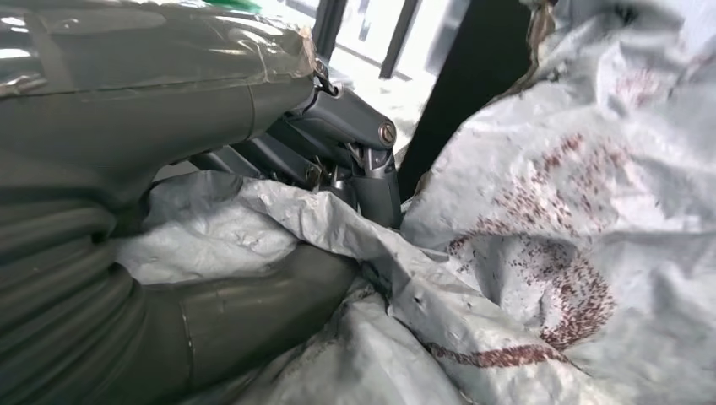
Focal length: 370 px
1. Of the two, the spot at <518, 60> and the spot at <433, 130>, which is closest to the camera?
The spot at <518, 60>.
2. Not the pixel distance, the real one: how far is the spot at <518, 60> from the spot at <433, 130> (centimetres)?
Estimated: 4.8 cm.
